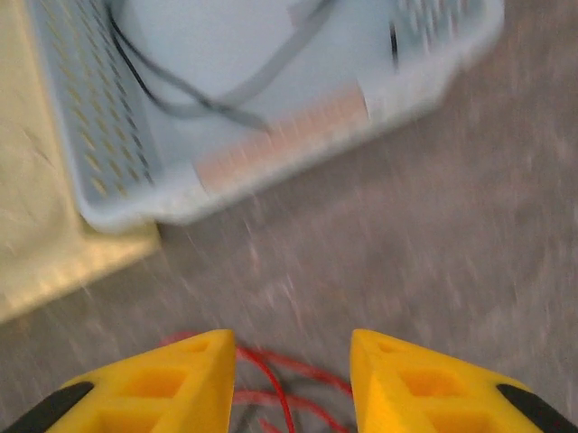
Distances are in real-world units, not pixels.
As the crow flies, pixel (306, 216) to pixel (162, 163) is 113 mm.
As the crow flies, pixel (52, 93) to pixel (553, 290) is 290 mm.
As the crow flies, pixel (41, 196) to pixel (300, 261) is 213 mm.
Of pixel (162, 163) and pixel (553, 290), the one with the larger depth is pixel (162, 163).
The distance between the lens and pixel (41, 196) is 275 mm.
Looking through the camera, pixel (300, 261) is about 227 mm away.
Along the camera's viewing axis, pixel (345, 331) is 215 mm out.
